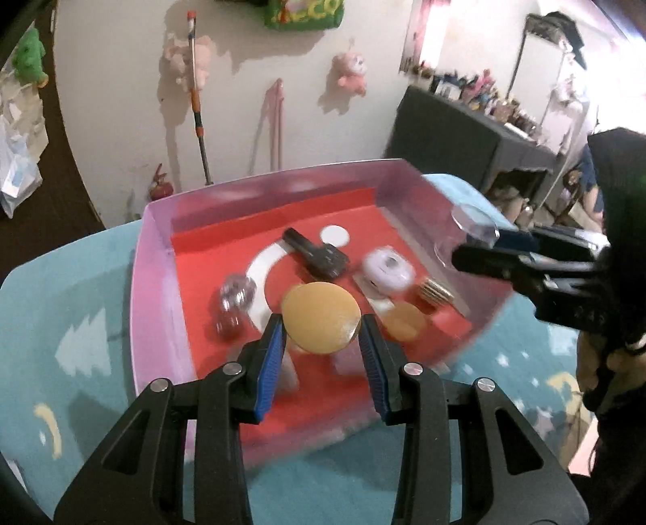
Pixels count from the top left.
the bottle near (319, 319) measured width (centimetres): 3.7
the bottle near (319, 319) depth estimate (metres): 0.115
